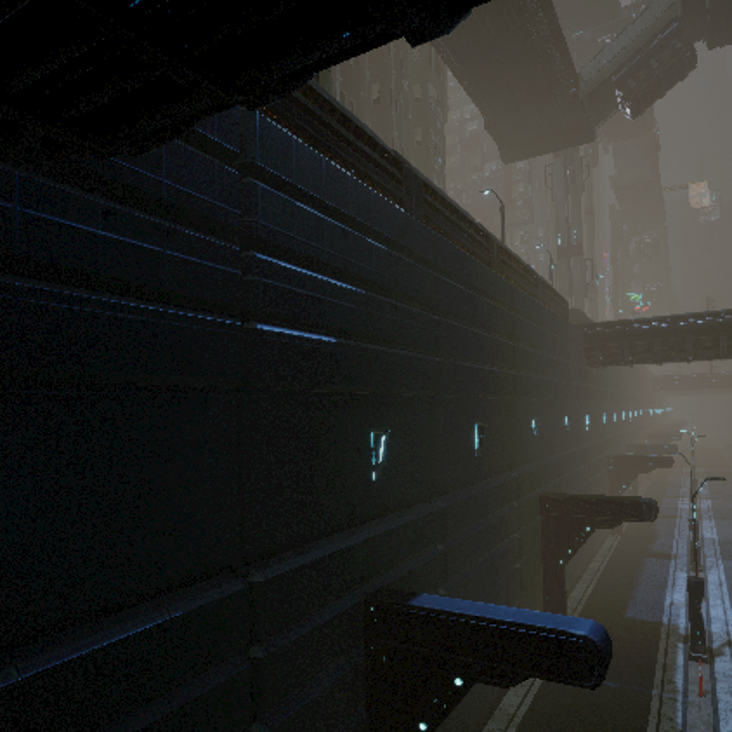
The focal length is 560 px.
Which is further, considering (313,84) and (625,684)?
(625,684)

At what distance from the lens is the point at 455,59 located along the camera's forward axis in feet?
98.2

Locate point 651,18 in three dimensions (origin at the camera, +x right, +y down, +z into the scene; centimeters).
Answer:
(1601, -1945, 3259)

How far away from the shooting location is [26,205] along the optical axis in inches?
185

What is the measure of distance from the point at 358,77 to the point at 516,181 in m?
46.7

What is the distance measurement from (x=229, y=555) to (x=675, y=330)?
25.9 metres

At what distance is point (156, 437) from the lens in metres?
5.87

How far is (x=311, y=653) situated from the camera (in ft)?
24.7

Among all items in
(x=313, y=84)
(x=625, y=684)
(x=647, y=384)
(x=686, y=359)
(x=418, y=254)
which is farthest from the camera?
(x=647, y=384)

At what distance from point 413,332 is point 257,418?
15.5 ft

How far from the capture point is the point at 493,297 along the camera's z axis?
16003 mm

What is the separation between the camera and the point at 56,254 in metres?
4.88

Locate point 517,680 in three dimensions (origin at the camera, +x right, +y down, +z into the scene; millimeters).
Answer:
(2159, 4487, 7665)

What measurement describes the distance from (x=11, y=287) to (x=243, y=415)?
10.2ft

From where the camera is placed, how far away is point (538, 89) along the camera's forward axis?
32.8m

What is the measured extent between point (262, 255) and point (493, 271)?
33.6ft

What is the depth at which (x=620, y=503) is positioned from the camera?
17.9 m

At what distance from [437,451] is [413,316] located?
3.19m

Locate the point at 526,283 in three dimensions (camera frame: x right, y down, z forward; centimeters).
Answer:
(599, -304, 2103)

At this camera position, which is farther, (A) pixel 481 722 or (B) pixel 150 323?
(A) pixel 481 722

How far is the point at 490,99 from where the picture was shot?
33.7 meters

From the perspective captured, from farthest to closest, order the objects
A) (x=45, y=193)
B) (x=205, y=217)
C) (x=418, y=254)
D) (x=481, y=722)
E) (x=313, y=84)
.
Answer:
(x=481, y=722)
(x=418, y=254)
(x=313, y=84)
(x=205, y=217)
(x=45, y=193)
